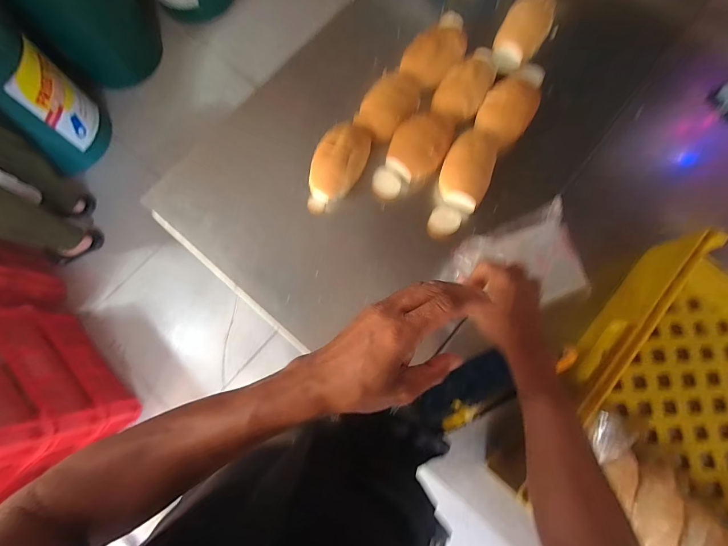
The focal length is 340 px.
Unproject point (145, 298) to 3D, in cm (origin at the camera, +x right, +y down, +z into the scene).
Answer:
(-87.4, 10.1, 136.1)

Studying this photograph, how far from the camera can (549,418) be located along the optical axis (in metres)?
0.335

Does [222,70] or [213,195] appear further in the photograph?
[222,70]

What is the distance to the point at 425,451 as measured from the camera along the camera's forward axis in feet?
1.669

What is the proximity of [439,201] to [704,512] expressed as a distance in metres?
0.580

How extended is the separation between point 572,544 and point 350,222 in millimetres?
519

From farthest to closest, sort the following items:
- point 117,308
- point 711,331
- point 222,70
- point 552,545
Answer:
point 222,70
point 117,308
point 711,331
point 552,545

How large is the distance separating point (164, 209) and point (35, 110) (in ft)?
3.318

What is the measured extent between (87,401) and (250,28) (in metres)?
1.707

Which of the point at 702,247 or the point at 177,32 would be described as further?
the point at 177,32

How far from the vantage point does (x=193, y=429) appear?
0.872 ft

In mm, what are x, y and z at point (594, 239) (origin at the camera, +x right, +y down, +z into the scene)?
(814, -118, 1201)

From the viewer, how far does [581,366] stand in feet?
1.746

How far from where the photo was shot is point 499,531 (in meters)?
0.504

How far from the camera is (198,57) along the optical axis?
158.2 centimetres

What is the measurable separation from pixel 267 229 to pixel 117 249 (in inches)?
42.79

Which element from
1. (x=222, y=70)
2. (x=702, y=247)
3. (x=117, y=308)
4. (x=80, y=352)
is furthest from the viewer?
(x=222, y=70)

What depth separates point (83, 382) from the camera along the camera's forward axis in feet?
3.631

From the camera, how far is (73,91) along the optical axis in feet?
4.170

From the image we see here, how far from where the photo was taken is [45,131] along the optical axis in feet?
3.986

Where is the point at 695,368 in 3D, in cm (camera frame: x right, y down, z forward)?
(54.5, 15.6, 56.0)

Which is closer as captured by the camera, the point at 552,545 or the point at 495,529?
the point at 552,545

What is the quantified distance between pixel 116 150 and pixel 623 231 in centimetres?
197.5
